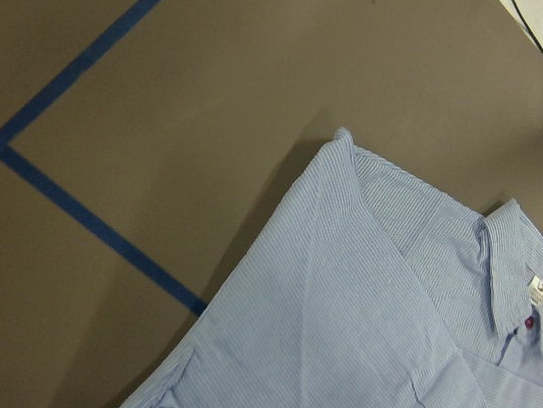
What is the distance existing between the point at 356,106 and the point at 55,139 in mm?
226

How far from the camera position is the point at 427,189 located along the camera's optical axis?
40.7 centimetres

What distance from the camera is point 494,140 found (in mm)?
442

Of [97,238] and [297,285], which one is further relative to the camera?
[297,285]

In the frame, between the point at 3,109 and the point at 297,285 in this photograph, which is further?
the point at 297,285

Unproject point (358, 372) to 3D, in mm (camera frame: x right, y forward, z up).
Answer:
(67, 361, -131)

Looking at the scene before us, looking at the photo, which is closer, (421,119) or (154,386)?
(154,386)

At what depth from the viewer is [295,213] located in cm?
35.6

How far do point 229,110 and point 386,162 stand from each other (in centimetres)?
13.9

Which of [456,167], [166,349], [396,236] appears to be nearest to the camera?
[166,349]

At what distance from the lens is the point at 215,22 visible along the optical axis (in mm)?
352

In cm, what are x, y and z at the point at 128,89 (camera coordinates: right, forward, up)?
(-9.6, 32.5, 7.7)

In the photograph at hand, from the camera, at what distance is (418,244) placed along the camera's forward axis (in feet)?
1.308

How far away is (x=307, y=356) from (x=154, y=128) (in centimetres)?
19.7

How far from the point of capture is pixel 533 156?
0.459 metres

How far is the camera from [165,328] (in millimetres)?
317

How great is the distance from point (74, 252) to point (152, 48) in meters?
0.147

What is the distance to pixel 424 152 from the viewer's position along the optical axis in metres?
0.411

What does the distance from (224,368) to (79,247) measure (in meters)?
0.124

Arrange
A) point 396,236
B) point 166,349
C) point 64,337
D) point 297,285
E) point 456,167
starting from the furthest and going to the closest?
point 456,167
point 396,236
point 297,285
point 166,349
point 64,337

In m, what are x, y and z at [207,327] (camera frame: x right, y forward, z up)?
(-0.042, 0.316, -0.082)

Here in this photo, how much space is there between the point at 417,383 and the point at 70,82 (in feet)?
1.121

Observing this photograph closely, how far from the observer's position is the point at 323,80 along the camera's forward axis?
1.250 feet
